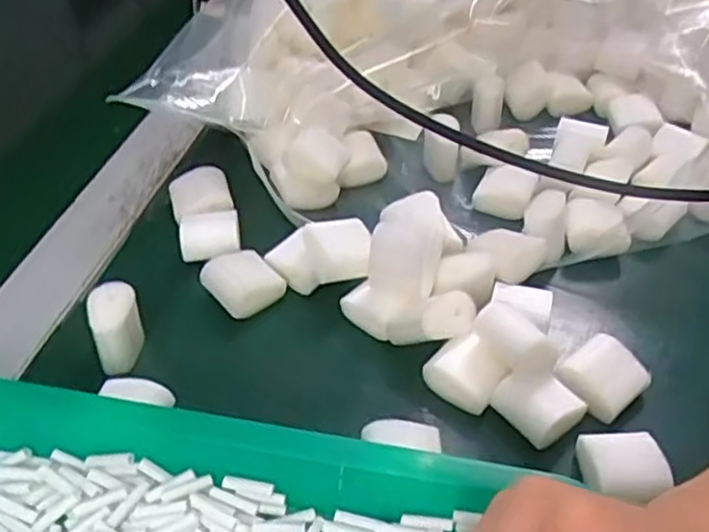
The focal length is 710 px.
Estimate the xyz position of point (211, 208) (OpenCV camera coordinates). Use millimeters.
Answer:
(-89, -36, 449)

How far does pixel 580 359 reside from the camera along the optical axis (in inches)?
13.81

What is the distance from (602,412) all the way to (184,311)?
0.796ft

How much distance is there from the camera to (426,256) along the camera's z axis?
0.373 meters

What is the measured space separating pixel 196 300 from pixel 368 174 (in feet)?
0.472

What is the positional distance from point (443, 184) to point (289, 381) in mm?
181

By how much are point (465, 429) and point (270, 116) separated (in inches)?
9.49

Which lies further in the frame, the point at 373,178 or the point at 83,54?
the point at 83,54

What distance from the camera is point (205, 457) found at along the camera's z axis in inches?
12.52

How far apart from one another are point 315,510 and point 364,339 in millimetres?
105

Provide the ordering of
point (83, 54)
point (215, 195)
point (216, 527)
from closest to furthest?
point (216, 527)
point (215, 195)
point (83, 54)

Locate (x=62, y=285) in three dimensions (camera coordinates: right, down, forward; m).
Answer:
(-0.165, 0.011, 0.410)

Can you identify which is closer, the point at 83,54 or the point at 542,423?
the point at 542,423

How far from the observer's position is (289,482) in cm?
31.3

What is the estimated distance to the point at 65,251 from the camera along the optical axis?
423 millimetres

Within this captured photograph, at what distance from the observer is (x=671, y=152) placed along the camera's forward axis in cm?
48.4

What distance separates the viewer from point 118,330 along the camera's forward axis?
0.358 meters

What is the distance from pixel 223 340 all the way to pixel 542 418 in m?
0.185

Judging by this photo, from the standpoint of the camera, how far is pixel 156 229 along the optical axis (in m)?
0.452

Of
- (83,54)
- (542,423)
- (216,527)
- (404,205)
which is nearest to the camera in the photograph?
(216,527)

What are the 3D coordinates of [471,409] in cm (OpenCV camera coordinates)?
(5.9, 7.2, 35.1)

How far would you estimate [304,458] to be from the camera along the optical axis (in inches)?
12.09
